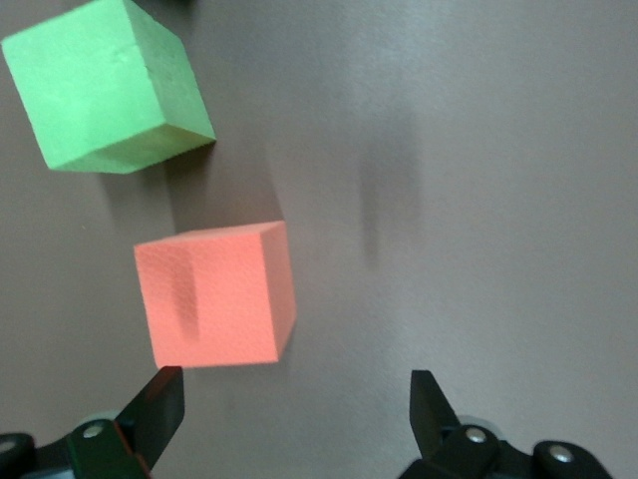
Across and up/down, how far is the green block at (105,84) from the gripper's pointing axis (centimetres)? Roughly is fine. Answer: 8 centimetres to the left / 13 centimetres up.
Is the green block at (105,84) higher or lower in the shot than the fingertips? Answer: Higher.
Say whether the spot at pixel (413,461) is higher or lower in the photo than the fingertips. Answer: Lower.
